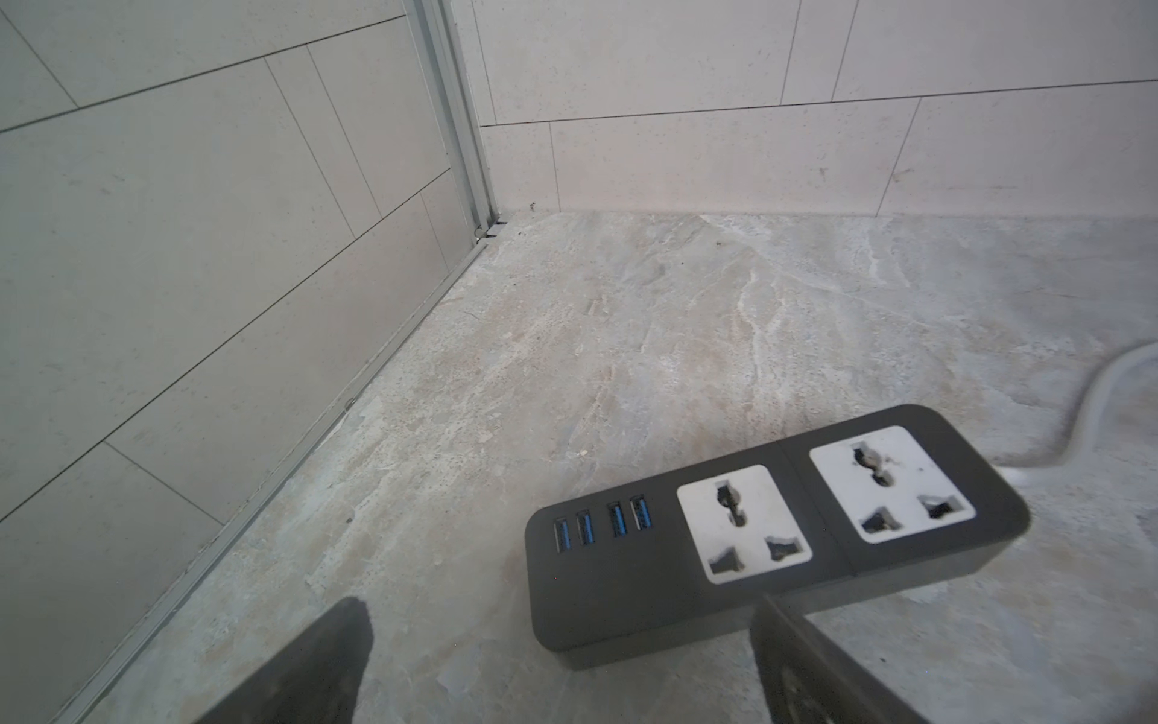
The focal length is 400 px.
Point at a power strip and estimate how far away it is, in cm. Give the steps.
Position in the image: (862, 508)
Edge pixels: (530, 592), (997, 473)
Apparent size = √((997 - 530)² + (592 - 473)²) = 482 px
Real size ≈ 15.6 cm
Distance = focal length × real size / apparent size = 400 × 15.6 / 482 = 12.9 cm
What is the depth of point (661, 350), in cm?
25.1
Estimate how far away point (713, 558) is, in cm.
13.4
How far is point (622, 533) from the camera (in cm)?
14.8
